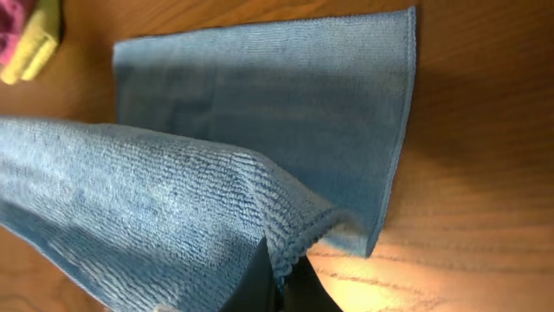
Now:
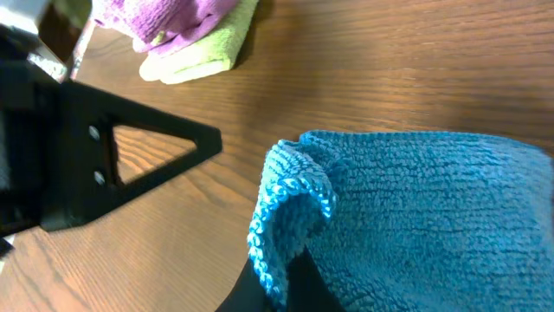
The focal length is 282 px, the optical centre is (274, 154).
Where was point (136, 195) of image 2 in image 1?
moved
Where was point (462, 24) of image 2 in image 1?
out of view
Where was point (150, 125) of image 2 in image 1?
moved
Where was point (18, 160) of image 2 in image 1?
out of view
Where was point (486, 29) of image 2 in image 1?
out of view
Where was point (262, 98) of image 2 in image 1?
[80, 50]
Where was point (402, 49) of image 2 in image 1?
out of view
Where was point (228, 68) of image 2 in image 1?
[55, 43]
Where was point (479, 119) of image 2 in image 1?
out of view
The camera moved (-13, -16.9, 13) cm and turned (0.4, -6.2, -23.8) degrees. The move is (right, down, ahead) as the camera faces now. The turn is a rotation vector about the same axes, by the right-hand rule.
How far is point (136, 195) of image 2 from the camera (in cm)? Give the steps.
Match in image 1: it moved, so can't triangulate
Depth ≈ 13.6 cm
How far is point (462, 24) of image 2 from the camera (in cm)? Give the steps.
Match in image 1: out of view, so can't triangulate
Depth ≈ 17.7 cm
